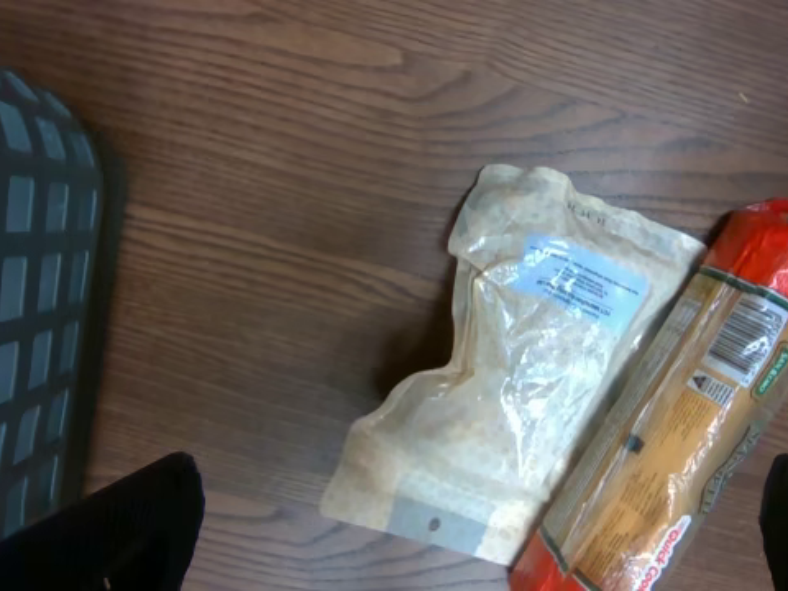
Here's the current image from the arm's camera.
The printed barcode at pixel (746, 339) is how far from the camera? 27.1 centimetres
Along whichever side is longest, how long is the printed barcode at pixel (746, 339)? 4.3 centimetres
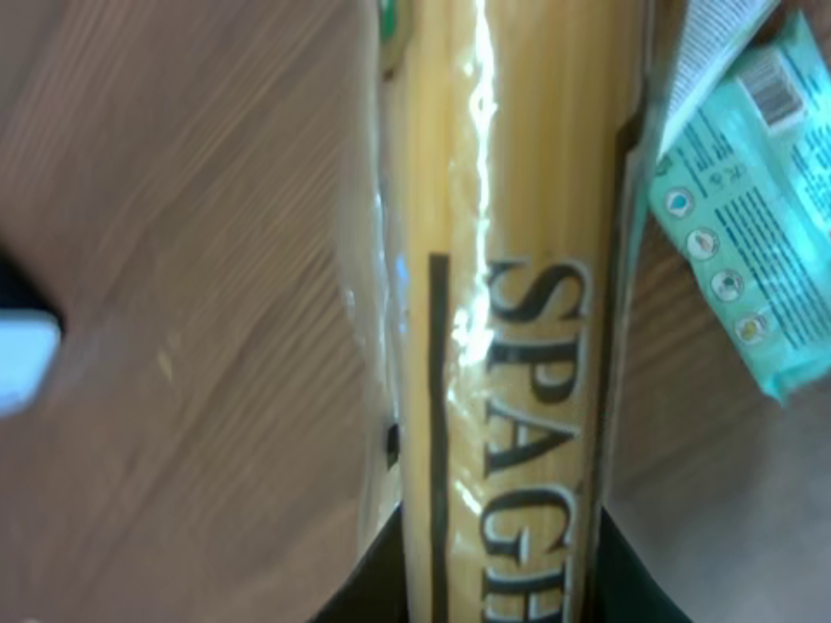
The teal packet is how far from the camera? 20.7 centimetres
